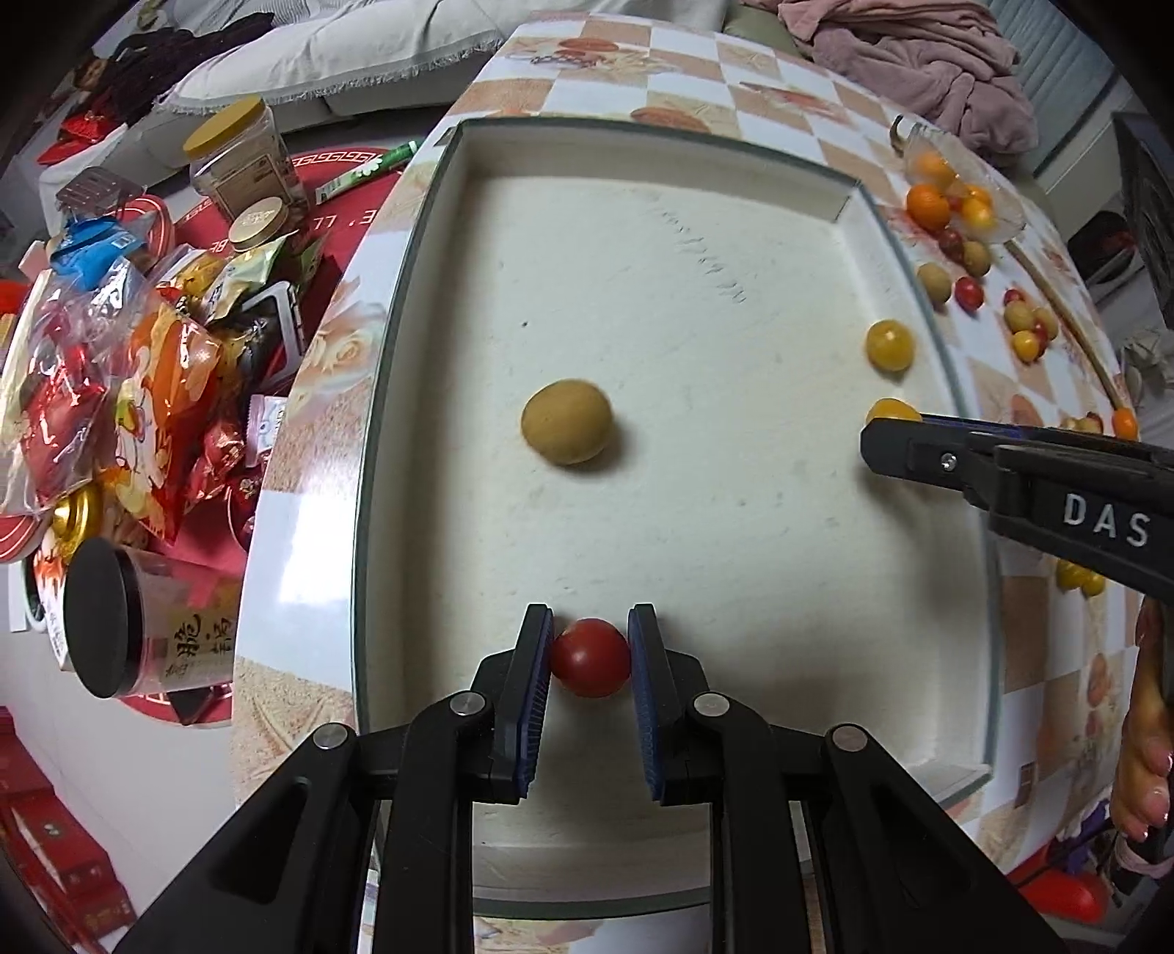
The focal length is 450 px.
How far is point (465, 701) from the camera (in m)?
0.077
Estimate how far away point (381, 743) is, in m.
0.070
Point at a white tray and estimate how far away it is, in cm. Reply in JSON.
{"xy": [470, 221], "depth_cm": 16.7}
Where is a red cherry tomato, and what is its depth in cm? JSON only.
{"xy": [591, 657], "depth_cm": 10.9}
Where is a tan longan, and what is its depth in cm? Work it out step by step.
Pixel: (566, 420)
Endpoints: (532, 450), (606, 395)
Apparent span = √((606 - 532)² + (450 - 395)²) = 92 px
Real span ≈ 2.6 cm
Distance = focal length · real span / apparent span = 450 · 2.6 / 92 = 12.7 cm
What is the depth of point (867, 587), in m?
0.143
